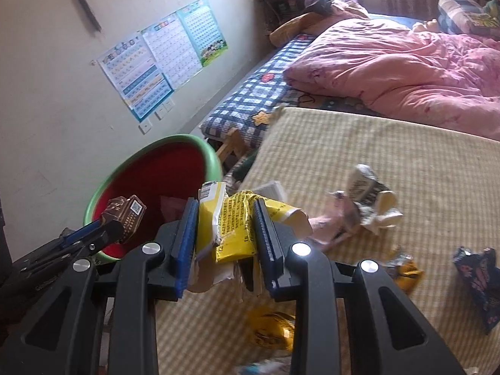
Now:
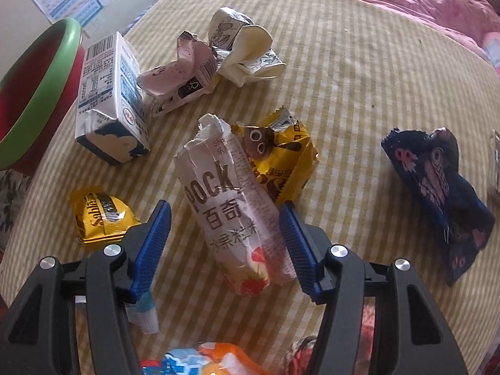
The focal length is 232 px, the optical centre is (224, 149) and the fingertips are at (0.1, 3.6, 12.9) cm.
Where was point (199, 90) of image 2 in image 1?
[344, 234]
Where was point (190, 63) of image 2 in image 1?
[342, 217]
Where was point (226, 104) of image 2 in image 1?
[361, 243]
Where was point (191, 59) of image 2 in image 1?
[343, 214]
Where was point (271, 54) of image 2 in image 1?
[392, 208]
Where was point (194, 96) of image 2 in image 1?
[341, 238]
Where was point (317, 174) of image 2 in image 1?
[417, 285]
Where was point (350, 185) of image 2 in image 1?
[433, 288]
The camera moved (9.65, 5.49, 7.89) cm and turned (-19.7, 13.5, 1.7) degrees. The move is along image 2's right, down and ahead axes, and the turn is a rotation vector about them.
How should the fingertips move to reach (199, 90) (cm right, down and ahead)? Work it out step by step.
Same point in image 1: (344, 234)
Lens distortion: too large to triangulate
Depth ~ 17.6 cm
Right of the camera ~ -2.0 cm
Down from the camera ~ -4.6 cm
From the fingertips = (right, down, depth) - fingertips = (-2.0, -4.6, 17.6) - (0.1, 3.6, 12.9) = (-2.1, -8.2, 4.7) cm
Between the fingers? no
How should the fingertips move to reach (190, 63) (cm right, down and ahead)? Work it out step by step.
Same point in image 1: (342, 217)
Lens distortion: too large to triangulate
Depth ~ 16.4 cm
Right of the camera ~ -2.6 cm
Down from the camera ~ -6.5 cm
From the fingertips = (right, down, depth) - fingertips = (-2.6, -6.5, 16.4) - (0.1, 3.6, 12.9) = (-2.7, -10.1, 3.5) cm
Between the fingers? no
